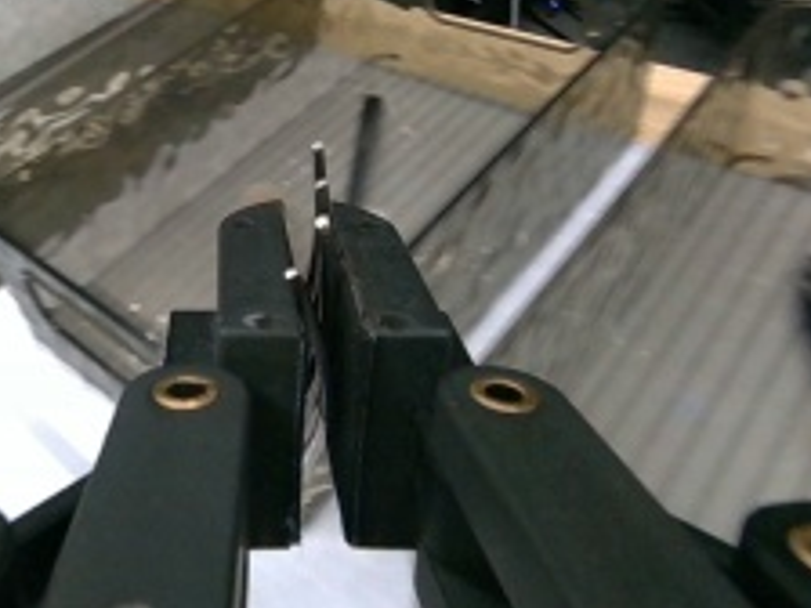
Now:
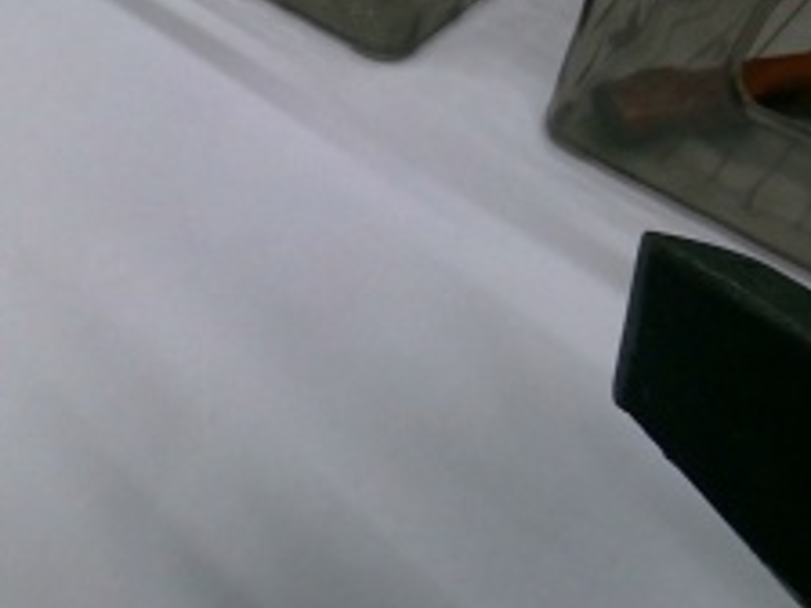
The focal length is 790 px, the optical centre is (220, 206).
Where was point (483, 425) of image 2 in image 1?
out of view
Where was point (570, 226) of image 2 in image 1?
out of view
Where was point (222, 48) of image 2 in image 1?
hidden
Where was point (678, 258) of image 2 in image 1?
on the gripper
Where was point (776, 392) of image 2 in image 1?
on the gripper
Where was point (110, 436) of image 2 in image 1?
out of view
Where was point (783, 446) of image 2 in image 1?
on the gripper
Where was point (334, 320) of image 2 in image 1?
out of view
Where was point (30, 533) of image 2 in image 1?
out of view
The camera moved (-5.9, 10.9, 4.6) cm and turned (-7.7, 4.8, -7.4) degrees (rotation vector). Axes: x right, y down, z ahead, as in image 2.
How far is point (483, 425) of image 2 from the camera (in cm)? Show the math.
Same point in image 1: out of view, so can't triangulate
Depth ≈ 14.7 cm
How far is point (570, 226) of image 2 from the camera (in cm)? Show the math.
Same point in image 1: out of view, so can't triangulate
Depth ≈ 17.7 cm
